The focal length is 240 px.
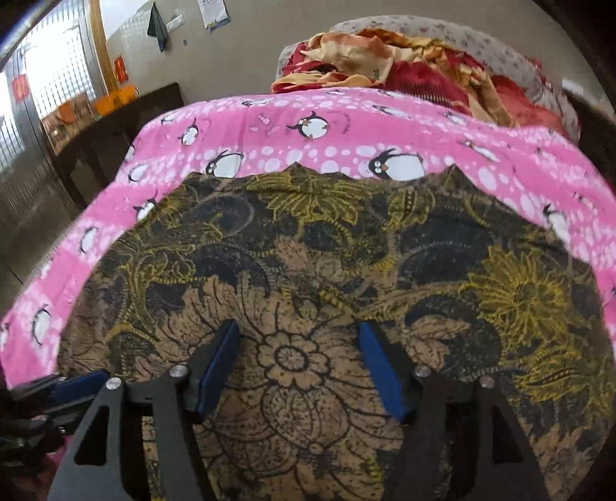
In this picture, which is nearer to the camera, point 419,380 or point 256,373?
point 419,380

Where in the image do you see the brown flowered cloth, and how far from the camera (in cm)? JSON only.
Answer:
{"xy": [308, 270], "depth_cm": 13.7}

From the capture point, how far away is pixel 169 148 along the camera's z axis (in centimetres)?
29.1

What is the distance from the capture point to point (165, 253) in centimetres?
15.6

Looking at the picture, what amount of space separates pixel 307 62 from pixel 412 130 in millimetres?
490

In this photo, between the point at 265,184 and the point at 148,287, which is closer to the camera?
the point at 148,287

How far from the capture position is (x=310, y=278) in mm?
134

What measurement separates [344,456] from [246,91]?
152.7 centimetres

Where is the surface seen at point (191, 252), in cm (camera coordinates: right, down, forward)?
(-7.6, -0.8, 15.5)

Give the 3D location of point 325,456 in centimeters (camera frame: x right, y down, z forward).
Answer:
(1.2, 8.2, 7.4)

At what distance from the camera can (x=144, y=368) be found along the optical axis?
102 millimetres

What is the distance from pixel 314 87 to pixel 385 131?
0.242 m

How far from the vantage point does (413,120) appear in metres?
0.215

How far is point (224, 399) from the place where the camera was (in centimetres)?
9.5

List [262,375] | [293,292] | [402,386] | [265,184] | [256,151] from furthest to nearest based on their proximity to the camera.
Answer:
1. [256,151]
2. [265,184]
3. [293,292]
4. [262,375]
5. [402,386]

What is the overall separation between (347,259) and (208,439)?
12.5cm

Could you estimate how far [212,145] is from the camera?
25.9 centimetres

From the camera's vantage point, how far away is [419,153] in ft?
0.576

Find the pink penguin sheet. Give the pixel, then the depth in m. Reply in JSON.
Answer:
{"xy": [347, 116], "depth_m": 0.220}
